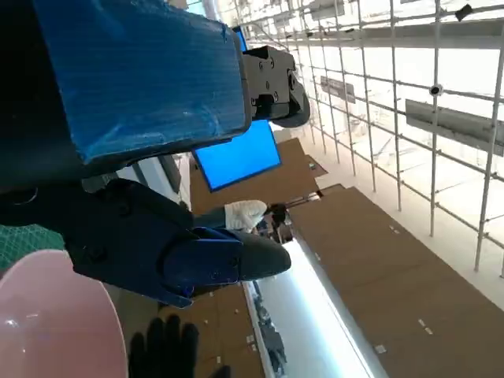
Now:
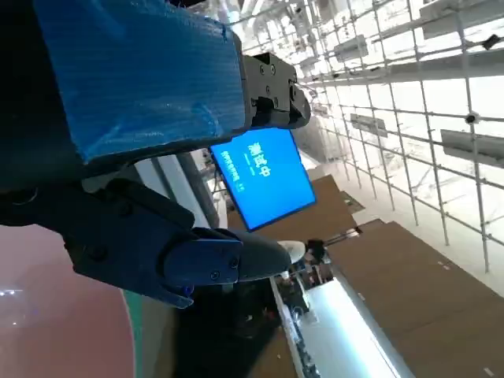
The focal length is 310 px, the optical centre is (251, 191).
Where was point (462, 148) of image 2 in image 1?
[423, 119]
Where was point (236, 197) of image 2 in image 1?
[200, 157]
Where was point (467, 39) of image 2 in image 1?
[442, 7]
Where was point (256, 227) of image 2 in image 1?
[219, 186]
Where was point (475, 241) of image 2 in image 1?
[424, 208]
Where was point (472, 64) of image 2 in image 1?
[443, 35]
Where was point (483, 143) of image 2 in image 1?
[444, 116]
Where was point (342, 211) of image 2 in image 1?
[306, 175]
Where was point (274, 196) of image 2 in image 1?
[239, 156]
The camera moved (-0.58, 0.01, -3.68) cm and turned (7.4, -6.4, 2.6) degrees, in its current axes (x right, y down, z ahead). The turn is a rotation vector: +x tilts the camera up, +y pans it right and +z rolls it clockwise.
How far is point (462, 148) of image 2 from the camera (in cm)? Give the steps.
In image 1: (423, 119)
Lens distortion: small
Corrected for the turn = (423, 119) rotated by (-7.4, 6.4, -2.6) degrees = (464, 148)
Parallax in x = 464 − 462 = 2 px, too small to triangulate
Depth by eye ≈ 293.6 cm
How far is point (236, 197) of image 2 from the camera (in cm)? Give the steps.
In image 1: (200, 157)
Lens distortion: small
Corrected for the turn = (200, 157) rotated by (-7.4, 6.4, -2.6) degrees = (235, 199)
Parallax in y = 199 − 197 = 2 px, too small to triangulate
Depth by eye ≈ 135.0 cm
